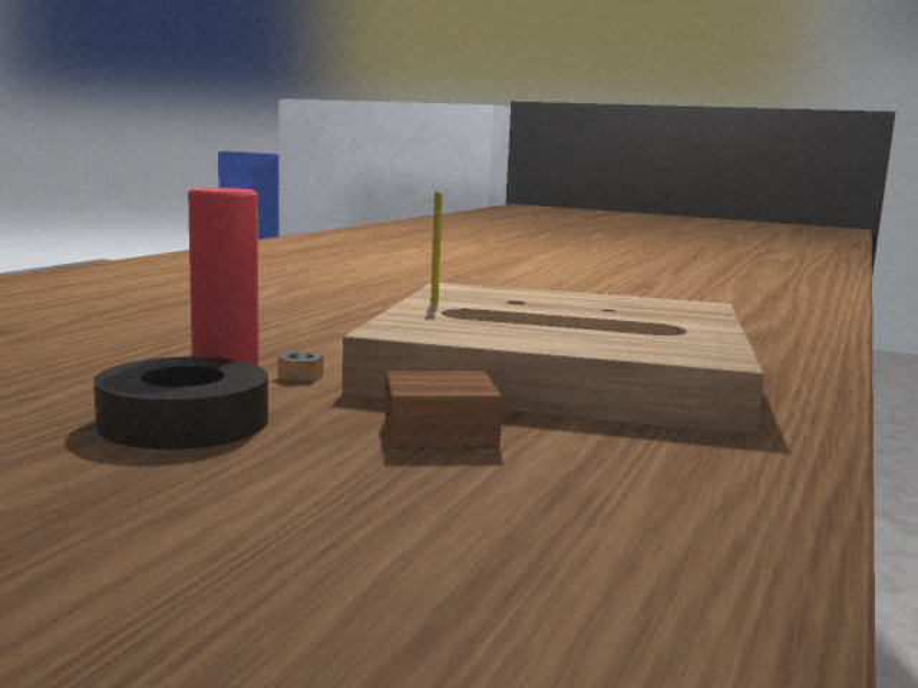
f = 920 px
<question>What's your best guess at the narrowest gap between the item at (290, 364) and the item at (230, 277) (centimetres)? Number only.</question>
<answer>1.3</answer>
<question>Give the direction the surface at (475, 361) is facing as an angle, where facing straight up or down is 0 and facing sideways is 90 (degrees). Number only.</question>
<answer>90</answer>
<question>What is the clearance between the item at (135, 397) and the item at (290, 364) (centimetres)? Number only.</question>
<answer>4.0</answer>
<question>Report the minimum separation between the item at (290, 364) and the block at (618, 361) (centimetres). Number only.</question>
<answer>1.8</answer>
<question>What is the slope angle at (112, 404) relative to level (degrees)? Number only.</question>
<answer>90</answer>
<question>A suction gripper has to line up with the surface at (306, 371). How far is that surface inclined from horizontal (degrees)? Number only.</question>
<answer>90</answer>
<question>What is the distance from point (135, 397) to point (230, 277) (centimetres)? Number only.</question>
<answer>8.1</answer>
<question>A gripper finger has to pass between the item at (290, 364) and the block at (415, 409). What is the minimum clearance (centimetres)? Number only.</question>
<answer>6.6</answer>
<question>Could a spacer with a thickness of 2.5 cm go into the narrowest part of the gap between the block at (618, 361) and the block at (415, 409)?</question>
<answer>Nope</answer>
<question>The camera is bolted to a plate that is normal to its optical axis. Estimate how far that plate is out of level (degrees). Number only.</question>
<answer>77</answer>
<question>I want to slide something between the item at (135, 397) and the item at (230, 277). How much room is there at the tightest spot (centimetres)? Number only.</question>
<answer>0.6</answer>
